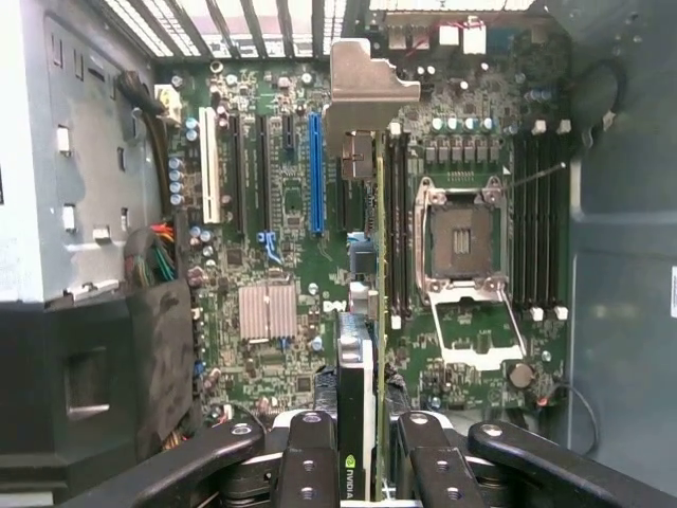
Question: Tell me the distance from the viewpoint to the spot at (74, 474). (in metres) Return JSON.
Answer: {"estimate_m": 0.198}

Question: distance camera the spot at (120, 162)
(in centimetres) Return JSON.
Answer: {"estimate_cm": 26.4}

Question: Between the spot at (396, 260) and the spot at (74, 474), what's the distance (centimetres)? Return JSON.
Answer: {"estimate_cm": 24.3}

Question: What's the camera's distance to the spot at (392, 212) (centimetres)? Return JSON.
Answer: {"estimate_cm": 33.2}

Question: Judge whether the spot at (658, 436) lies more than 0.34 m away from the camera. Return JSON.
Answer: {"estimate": false}

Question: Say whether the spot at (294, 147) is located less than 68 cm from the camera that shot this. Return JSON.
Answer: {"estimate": true}

